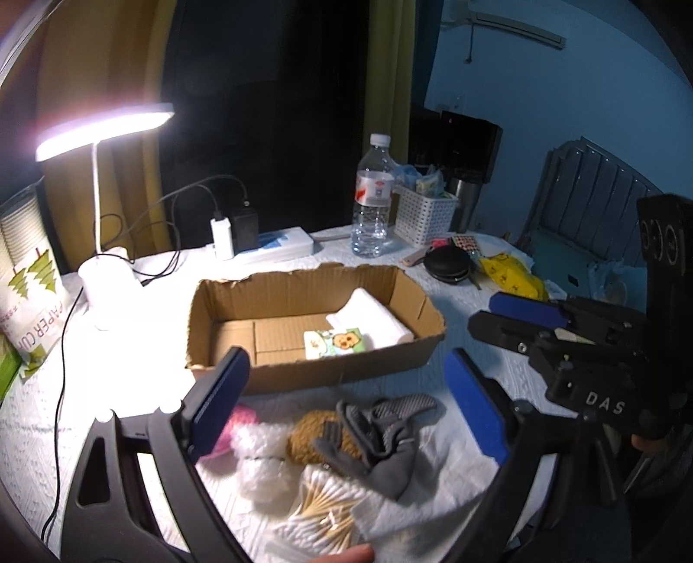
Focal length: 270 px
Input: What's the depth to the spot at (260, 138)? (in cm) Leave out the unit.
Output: 72.6
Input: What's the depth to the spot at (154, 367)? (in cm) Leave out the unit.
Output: 24.2
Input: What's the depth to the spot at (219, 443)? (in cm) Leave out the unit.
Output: 17.4
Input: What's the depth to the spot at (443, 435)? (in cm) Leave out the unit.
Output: 22.2
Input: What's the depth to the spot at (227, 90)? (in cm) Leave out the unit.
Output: 57.4
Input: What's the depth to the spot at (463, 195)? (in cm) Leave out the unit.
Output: 55.1
